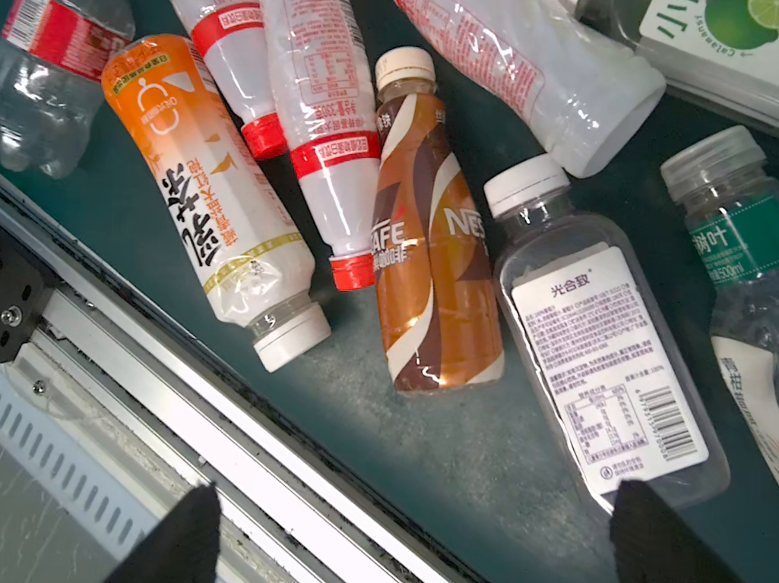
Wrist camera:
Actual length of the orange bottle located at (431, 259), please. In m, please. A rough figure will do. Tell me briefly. The real-world length of the orange bottle located at (431, 259) comes to approximately 0.16 metres.
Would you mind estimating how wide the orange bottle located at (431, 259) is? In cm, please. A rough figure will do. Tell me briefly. To grasp the orange bottle located at (431, 259), the gripper must open about 5 centimetres.
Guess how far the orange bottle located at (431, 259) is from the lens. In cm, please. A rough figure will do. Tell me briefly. In this image, the depth of the orange bottle located at (431, 259) is roughly 24 centimetres.
